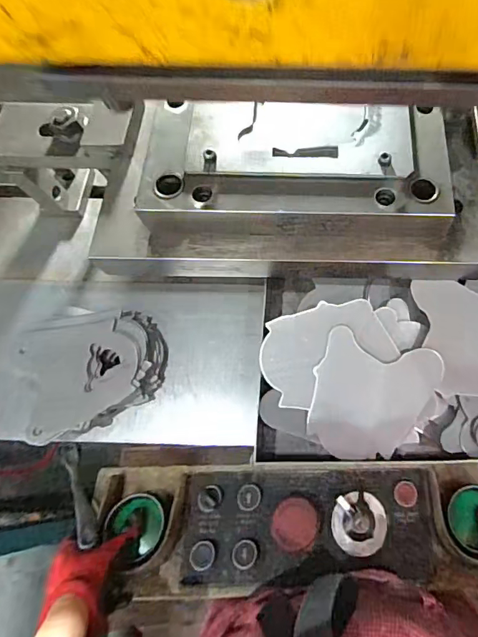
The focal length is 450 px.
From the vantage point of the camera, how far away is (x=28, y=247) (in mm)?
721

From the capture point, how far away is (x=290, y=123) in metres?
0.468

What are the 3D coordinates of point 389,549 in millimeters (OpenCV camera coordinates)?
(194, 281, 585)

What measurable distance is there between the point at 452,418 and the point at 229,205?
0.338m

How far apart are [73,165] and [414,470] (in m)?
0.583

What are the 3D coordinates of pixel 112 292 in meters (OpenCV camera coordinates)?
(-0.162, -0.043, 0.671)

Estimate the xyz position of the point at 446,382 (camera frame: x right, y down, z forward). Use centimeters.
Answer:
(23.8, 7.2, 49.3)

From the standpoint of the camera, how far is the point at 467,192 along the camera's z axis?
464 mm

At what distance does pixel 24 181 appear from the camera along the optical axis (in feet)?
2.054

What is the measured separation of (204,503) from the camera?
63.4cm

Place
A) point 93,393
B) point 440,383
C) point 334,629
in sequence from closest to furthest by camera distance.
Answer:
point 334,629 < point 440,383 < point 93,393

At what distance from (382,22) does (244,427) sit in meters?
0.518

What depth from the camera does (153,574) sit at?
625 mm

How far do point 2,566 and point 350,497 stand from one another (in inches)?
44.93

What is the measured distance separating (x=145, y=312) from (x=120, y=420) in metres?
0.135

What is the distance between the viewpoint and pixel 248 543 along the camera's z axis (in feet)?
2.027

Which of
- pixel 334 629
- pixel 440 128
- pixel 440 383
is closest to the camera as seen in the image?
pixel 334 629

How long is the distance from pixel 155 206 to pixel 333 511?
1.437 ft

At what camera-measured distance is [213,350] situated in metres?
0.628

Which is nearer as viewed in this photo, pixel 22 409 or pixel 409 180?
pixel 409 180

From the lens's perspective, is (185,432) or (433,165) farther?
(185,432)

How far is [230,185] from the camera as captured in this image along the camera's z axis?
17.89 inches

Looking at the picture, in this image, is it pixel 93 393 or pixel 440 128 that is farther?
pixel 93 393
